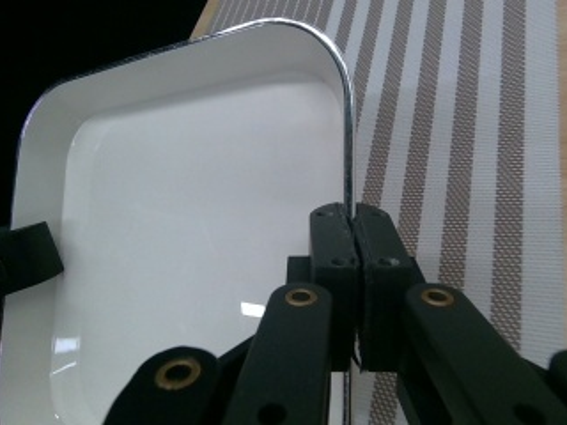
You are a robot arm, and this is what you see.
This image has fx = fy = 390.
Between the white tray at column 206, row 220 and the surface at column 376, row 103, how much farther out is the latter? About 3.1 inches
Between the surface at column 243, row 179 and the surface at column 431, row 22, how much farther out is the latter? About 3.5 inches
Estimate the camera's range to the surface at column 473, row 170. About 7.2 inches
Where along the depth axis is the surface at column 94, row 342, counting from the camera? About 6.7 inches
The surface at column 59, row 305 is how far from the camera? About 7.0 inches
